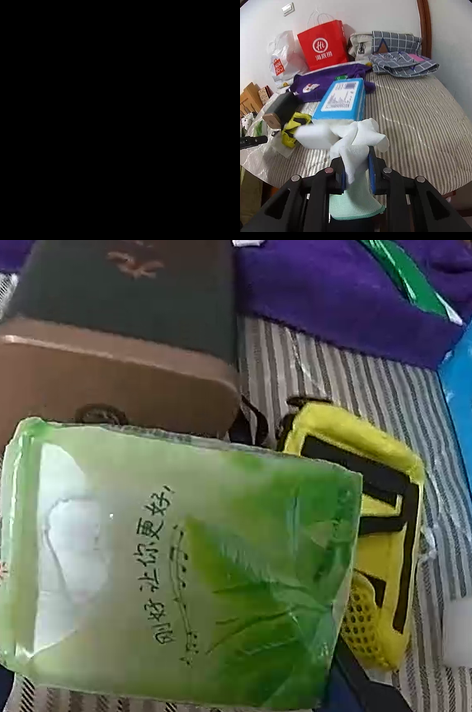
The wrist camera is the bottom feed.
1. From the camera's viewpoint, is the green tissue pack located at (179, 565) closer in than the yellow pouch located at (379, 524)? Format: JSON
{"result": true}
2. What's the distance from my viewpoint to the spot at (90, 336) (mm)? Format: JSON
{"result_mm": 142}
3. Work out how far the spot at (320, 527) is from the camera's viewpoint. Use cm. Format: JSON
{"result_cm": 9.7}
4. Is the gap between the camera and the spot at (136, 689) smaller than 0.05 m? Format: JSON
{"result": false}
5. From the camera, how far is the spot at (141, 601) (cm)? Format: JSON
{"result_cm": 9.0}
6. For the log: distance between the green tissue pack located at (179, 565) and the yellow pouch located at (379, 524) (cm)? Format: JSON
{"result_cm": 13.4}
